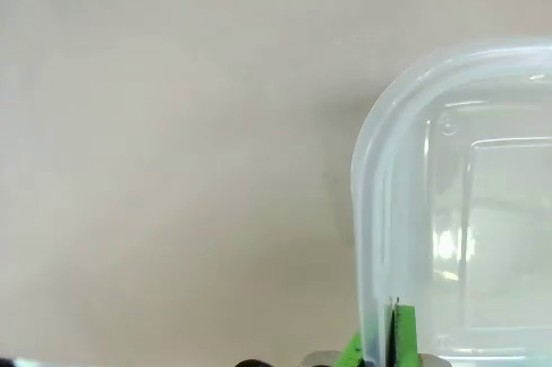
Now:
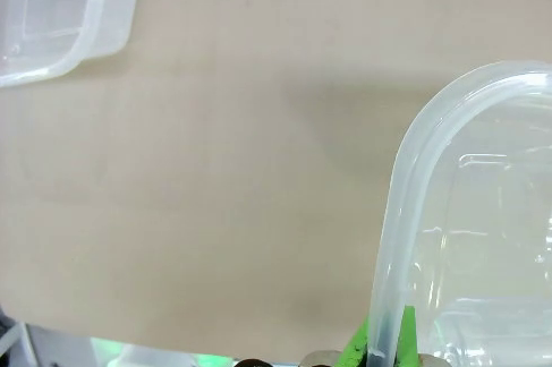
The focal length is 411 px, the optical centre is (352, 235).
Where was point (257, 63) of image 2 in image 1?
out of view
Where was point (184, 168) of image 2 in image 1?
out of view
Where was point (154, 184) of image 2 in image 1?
out of view
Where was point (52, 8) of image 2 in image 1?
out of view
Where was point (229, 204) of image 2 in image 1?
out of view
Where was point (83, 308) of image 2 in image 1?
out of view
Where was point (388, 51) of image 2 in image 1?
out of view
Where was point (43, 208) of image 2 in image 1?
out of view
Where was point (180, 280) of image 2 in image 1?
out of view
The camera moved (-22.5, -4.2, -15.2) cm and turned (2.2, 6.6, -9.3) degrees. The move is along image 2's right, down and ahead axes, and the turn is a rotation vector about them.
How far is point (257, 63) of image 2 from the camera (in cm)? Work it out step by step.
In image 1: out of view, so can't triangulate
Depth by eye ≈ 31.5 cm
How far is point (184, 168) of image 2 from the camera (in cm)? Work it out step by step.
In image 1: out of view, so can't triangulate
Depth by eye ≈ 32.7 cm
